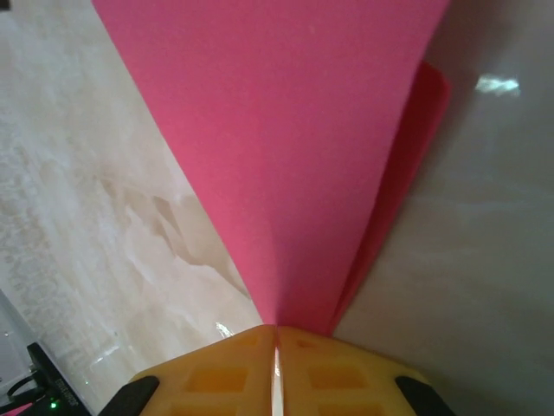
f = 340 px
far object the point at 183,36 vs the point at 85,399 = the point at 85,399
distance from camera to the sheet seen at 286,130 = 0.067 m
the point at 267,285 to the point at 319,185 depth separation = 0.021 m
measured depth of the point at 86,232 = 0.162 m
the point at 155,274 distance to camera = 0.129 m
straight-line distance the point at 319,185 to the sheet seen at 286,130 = 0.013 m
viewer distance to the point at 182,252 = 0.111 m
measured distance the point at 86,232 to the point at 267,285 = 0.117 m
